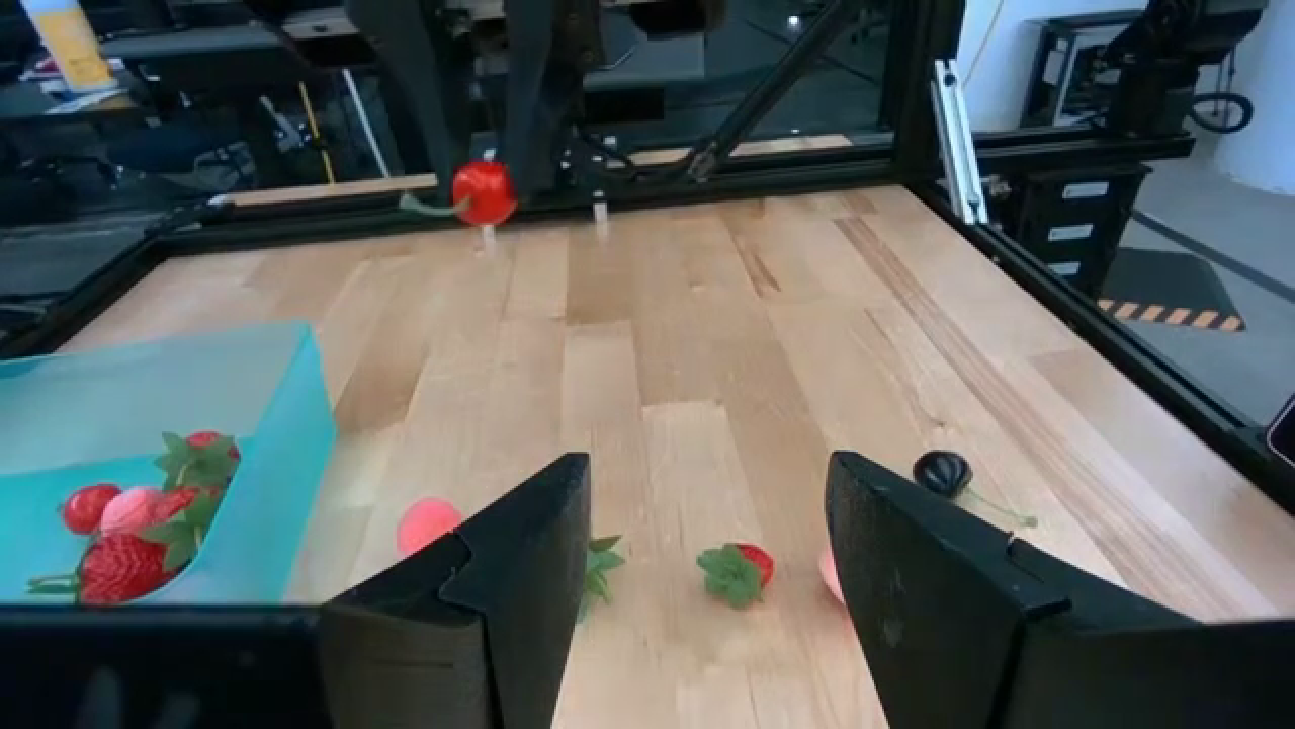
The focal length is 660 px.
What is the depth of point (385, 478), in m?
0.350
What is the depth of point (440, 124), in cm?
25.2
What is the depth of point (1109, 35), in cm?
287.0
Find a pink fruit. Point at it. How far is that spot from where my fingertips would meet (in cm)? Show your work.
Where the fingertips would meet: pixel (714, 485), depth ≈ 11.0 cm
Pink fruit: pixel (425, 519), depth ≈ 28.8 cm
Ahead = object depth − fingertip depth = 28.8 − 11.0 = 17.8 cm
Right of the fingertips ≈ -11.0 cm
Down from the fingertips ≈ 4.6 cm
Distance = √(ahead² + right² + down²) = √(17.8² + (-11.0)² + 4.6²) = 21.4 cm
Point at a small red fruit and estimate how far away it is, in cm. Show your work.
Position in the image: (482, 185)
Edges: (470, 162), (494, 223)
Size in the image = √((494 − 470)² + (223 − 162)²) = 66 px
Actual size ≈ 2.4 cm
Distance from the camera = focal length × actual size / size in the image = 660 × 2.4 / 66 = 24.0 cm
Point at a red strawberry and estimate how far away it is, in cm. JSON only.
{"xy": [83, 507], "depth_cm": 31.7}
